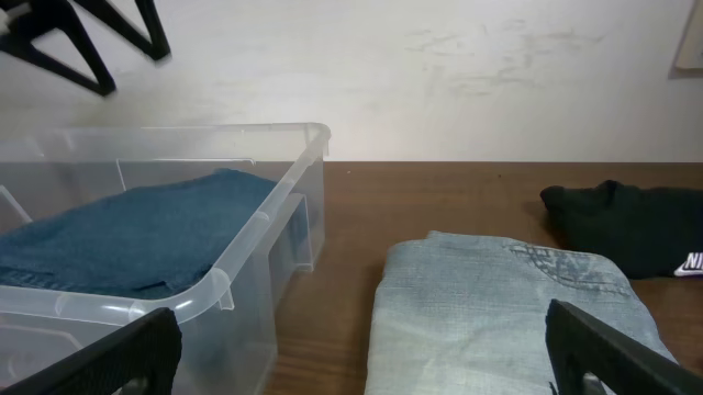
Prompt: How far away is the grey jeans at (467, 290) from the hand's fingertips in cm?
Response: Approximately 20.2 cm

Prompt: How far forward must the end effector still travel before its fingertips draw even with the teal garment at (133, 246) in cm?
Response: Approximately 21.2 cm

Prompt: In this wrist-cam shot, is the teal garment at (133, 246) right of the fingers? Return a boolean.
Response: False

